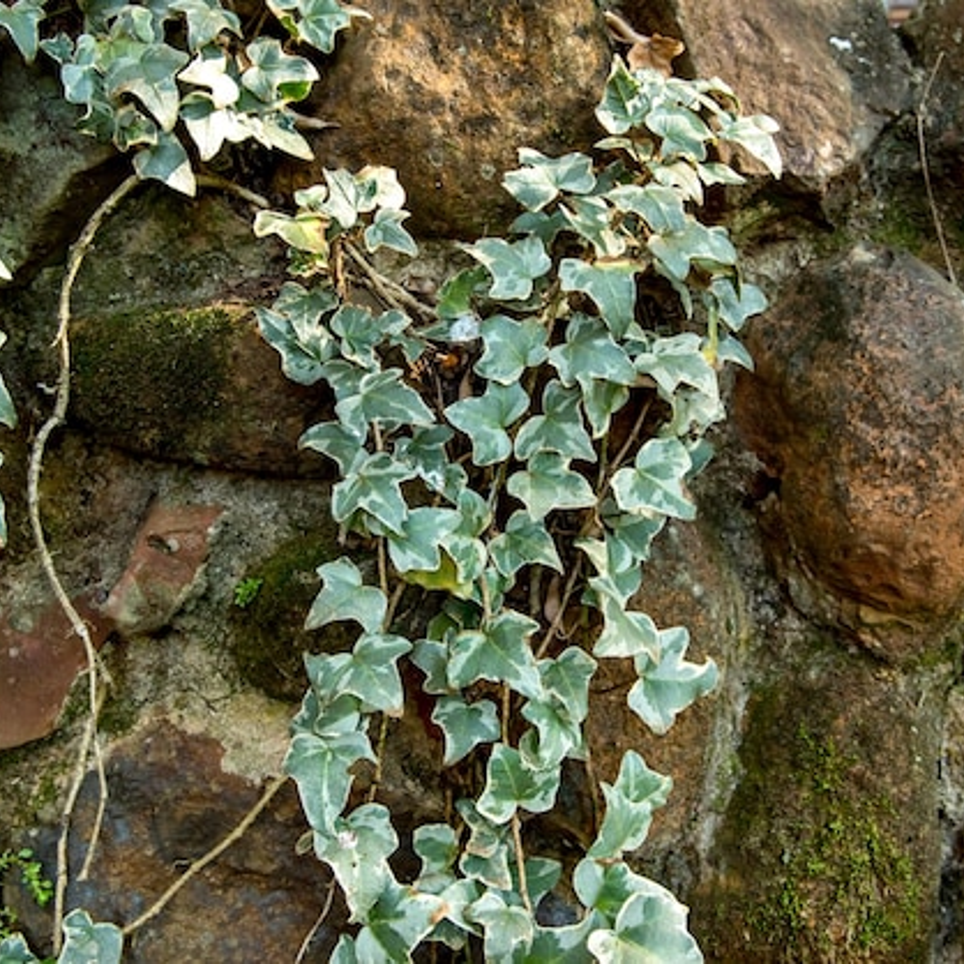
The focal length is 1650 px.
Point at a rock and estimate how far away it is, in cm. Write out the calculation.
Location: (893, 446)
Endpoints: (861, 247), (925, 649)
Size in the image = sqrt((925 - 861)^2 + (649 - 247)^2) = 407 px
Physical size ≈ 22.8 cm
Depth = focal length * physical size / size in the image = 1650 * 22.8 / 407 = 92.4 cm
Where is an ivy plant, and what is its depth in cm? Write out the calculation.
Location: (513, 517)
Endpoints: (457, 946), (616, 68)
Size in the image = sqrt((616 - 457)^2 + (946 - 68)^2) = 892 px
Physical size ≈ 49.0 cm
Depth = focal length * physical size / size in the image = 1650 * 49.0 / 892 = 90.6 cm
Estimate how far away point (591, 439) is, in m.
0.932
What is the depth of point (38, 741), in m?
0.912
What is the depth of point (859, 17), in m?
1.037
